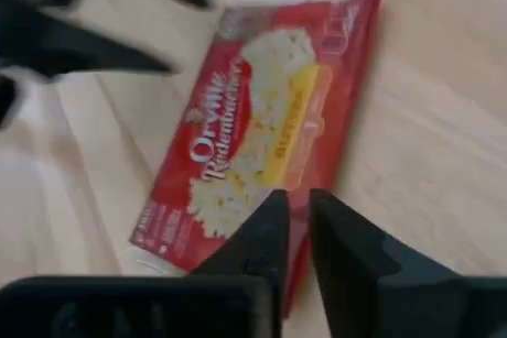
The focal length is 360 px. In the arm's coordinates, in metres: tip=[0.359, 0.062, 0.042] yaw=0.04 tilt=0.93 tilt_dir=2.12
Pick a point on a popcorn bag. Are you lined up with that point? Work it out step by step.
Popcorn bag: at (263, 128)
Going straight down, the gripper lands at: (356, 228)
Error right in the image: about -0.040 m
Error up in the image: about 0.053 m
Image right, in the arm's axes = (cos(yaw), sin(yaw)) = (cos(0.04), sin(0.04)) = (0.999, 0.040)
Image up, in the arm's axes = (-sin(yaw), cos(yaw)) = (-0.040, 0.999)
Move = error right * image right + error up * image up = -0.040 * (0.999, 0.040) + 0.053 * (-0.040, 0.999) = (-0.042, 0.051) m
Target = tip + move = (0.359, 0.062) + (-0.042, 0.051) = (0.317, 0.113) m
Distance to move = sqrt((-0.042)^2 + 0.051^2) = 0.066 m
Lined up (within 0.02 m)? 0.066 >= 0.02, so no
